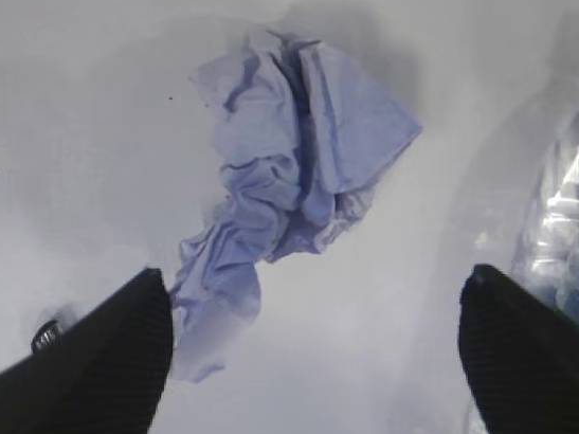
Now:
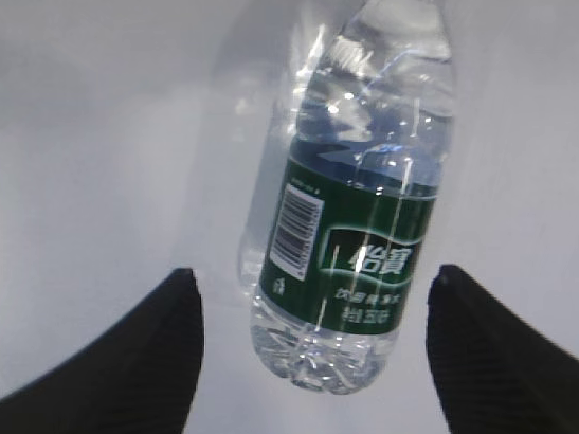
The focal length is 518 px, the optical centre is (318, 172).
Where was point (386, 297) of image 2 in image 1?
out of view
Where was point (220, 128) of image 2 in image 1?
[455, 266]
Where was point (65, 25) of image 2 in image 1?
hidden
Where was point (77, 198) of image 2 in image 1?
[291, 345]
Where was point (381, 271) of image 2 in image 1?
out of view
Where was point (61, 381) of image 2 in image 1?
on the gripper
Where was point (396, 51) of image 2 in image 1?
out of view
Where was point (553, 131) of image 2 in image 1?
out of view
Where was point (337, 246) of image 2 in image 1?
out of view
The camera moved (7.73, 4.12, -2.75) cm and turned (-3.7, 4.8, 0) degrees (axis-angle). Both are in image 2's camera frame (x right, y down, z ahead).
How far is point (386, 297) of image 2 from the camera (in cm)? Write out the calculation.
In image 1: out of view, so can't triangulate
Depth by eye ≈ 19.2 cm
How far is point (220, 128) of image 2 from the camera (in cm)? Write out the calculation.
In image 1: (455, 266)
Lens distortion: small
Without the rotation = (455, 266) rotated by (3.7, -4.8, 0) degrees = (408, 230)
Shift in x = 408 - 220 = 188 px
Pixels from centre = 408 - 318 = 90 px
Depth = (focal length × move right - pixels from centre × move ahead) / shift = (518 × 7.73 - 90 × (-2.75)) / 188 = (4004.14 - (-247.5)) / 188 = 4251.64 / 188 = 22.6 cm
